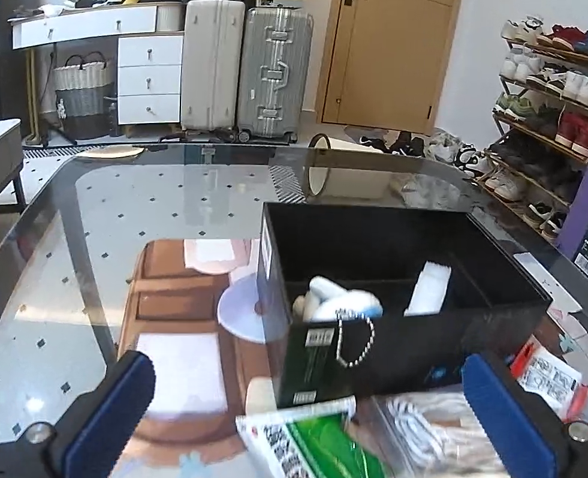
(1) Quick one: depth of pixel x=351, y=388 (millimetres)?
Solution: ~201 millimetres
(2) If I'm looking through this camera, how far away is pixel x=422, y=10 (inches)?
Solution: ~82.4 inches
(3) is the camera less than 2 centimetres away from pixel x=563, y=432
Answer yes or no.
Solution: no
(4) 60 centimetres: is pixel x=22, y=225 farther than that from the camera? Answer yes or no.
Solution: no
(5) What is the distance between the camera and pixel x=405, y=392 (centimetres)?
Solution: ~21.7 centimetres
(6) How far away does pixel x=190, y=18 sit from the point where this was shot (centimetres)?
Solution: ~153.1 centimetres
